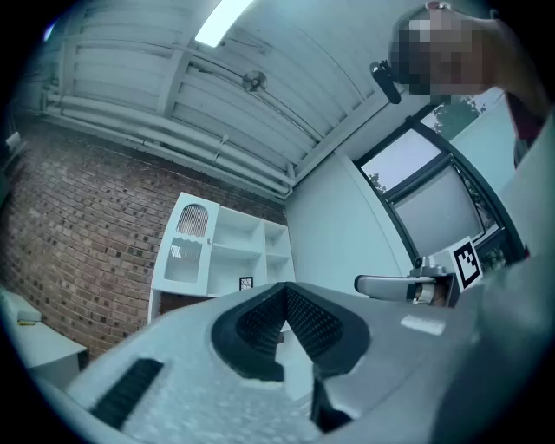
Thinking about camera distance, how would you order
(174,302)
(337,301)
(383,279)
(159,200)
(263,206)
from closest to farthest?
(337,301)
(383,279)
(174,302)
(159,200)
(263,206)

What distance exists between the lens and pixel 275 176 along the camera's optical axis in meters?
1.505

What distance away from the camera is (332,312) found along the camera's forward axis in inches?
2.42

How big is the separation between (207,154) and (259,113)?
29.34 inches

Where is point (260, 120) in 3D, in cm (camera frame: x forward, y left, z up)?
(129.9, 22.5, 116.5)

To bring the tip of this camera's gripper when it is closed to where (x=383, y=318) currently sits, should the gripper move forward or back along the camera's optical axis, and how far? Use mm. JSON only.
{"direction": "back", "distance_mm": 66}

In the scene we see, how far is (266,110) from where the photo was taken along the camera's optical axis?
3.969 ft

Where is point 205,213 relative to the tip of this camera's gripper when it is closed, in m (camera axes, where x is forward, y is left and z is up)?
(0.749, 0.542, 0.104)

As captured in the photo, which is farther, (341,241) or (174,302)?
(341,241)

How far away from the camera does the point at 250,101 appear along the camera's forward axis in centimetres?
110.2

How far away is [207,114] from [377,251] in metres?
2.140

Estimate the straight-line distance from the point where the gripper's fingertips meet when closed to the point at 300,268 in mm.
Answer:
1432

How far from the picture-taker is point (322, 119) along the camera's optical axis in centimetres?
131.8

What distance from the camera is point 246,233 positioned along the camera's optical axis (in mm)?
1304

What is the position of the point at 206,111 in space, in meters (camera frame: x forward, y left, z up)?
(1.087, 0.811, 1.217)

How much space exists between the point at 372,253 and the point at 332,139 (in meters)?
1.381

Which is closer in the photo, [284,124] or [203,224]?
[203,224]

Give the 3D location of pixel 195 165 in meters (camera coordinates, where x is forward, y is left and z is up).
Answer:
(1.297, 0.977, 0.646)

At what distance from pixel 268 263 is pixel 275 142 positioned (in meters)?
1.465

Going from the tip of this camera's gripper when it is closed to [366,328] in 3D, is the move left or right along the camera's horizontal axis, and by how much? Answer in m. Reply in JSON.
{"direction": "right", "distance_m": 0.032}

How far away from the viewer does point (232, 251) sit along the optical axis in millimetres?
925

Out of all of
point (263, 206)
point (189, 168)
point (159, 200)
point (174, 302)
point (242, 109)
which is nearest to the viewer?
point (174, 302)

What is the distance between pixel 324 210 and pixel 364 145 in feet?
3.303

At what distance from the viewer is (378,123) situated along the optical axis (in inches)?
43.21

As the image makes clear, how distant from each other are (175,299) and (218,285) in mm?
331

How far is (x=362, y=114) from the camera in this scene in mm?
1094

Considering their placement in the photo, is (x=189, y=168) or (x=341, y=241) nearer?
(x=341, y=241)
